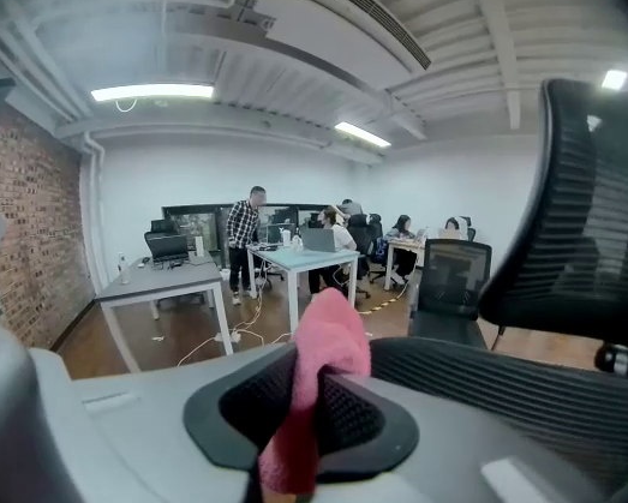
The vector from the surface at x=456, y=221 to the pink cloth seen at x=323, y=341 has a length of 10.5 ft.
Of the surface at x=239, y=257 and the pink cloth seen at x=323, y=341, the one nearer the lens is the pink cloth seen at x=323, y=341.
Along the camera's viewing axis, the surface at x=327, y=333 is 0.3 ft out.
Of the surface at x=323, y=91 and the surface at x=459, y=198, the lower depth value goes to the surface at x=323, y=91.
